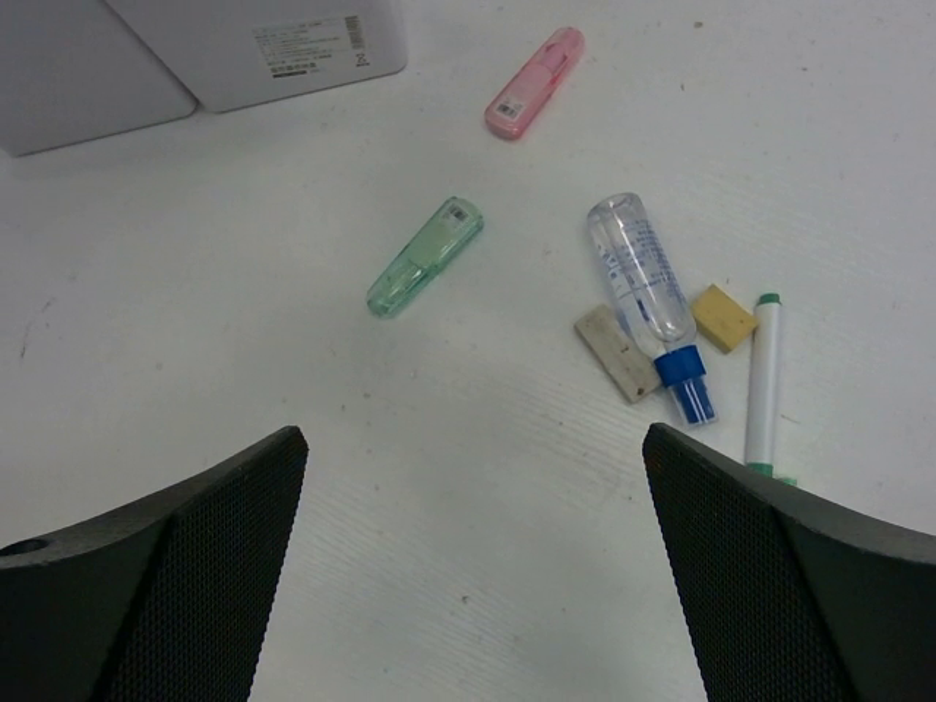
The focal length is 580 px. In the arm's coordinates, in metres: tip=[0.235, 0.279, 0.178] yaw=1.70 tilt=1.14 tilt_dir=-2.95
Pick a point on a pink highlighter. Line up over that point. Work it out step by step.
Pink highlighter: pixel (515, 108)
Going straight down, the gripper lands at: (521, 473)
Offset right in the picture ≈ 0.001 m
Offset up in the picture ≈ 0.217 m
Picture right, in the arm's axes = (cos(yaw), sin(yaw)) = (cos(1.70), sin(1.70)) = (-0.129, 0.992)
Picture up, in the arm's axes = (-sin(yaw), cos(yaw)) = (-0.992, -0.129)
Move = offset right × picture right + offset up × picture up = 0.001 × (-0.129, 0.992) + 0.217 × (-0.992, -0.129) = (-0.215, -0.027) m
Goal = tip + move = (0.235, 0.279) + (-0.215, -0.027) = (0.020, 0.252) m
Distance to move = √((-0.215)² + (-0.027)²) = 0.217 m
Lined up already (within 0.02 m)? 0.217 ≥ 0.02, so no
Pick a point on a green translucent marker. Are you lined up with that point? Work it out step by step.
Green translucent marker: pixel (457, 223)
Going straight down, the gripper lands at: (521, 473)
Offset right in the picture ≈ -0.034 m
Offset up in the picture ≈ 0.143 m
Picture right, in the arm's axes = (cos(yaw), sin(yaw)) = (cos(1.70), sin(1.70)) = (-0.129, 0.992)
Picture up, in the arm's axes = (-sin(yaw), cos(yaw)) = (-0.992, -0.129)
Move = offset right × picture right + offset up × picture up = -0.034 × (-0.129, 0.992) + 0.143 × (-0.992, -0.129) = (-0.137, -0.052) m
Goal = tip + move = (0.235, 0.279) + (-0.137, -0.052) = (0.098, 0.227) m
Distance to move = √((-0.137)² + (-0.052)²) = 0.147 m
Lined up (within 0.02 m)? 0.147 ≥ 0.02, so no
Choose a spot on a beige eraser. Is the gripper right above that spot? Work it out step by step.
Beige eraser: pixel (632, 372)
Going straight down, the gripper lands at: (521, 473)
Offset right in the picture ≈ 0.060 m
Offset up in the picture ≈ 0.052 m
Picture right, in the arm's axes = (cos(yaw), sin(yaw)) = (cos(1.70), sin(1.70)) = (-0.129, 0.992)
Picture up, in the arm's axes = (-sin(yaw), cos(yaw)) = (-0.992, -0.129)
Move = offset right × picture right + offset up × picture up = 0.060 × (-0.129, 0.992) + 0.052 × (-0.992, -0.129) = (-0.059, 0.053) m
Goal = tip + move = (0.235, 0.279) + (-0.059, 0.053) = (0.176, 0.332) m
Distance to move = √((-0.059)² + 0.053²) = 0.079 m
Lined up (within 0.02 m)? 0.079 ≥ 0.02, so no
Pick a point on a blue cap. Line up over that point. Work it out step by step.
Blue cap: pixel (680, 369)
Going straight down, the gripper lands at: (521, 473)
Offset right in the picture ≈ 0.083 m
Offset up in the picture ≈ 0.050 m
Picture right, in the arm's axes = (cos(yaw), sin(yaw)) = (cos(1.70), sin(1.70)) = (-0.129, 0.992)
Picture up, in the arm's axes = (-sin(yaw), cos(yaw)) = (-0.992, -0.129)
Move = offset right × picture right + offset up × picture up = 0.083 × (-0.129, 0.992) + 0.050 × (-0.992, -0.129) = (-0.060, 0.076) m
Goal = tip + move = (0.235, 0.279) + (-0.060, 0.076) = (0.175, 0.355) m
Distance to move = √((-0.060)² + 0.076²) = 0.097 m
Lined up already (within 0.02 m)? 0.097 ≥ 0.02, so no
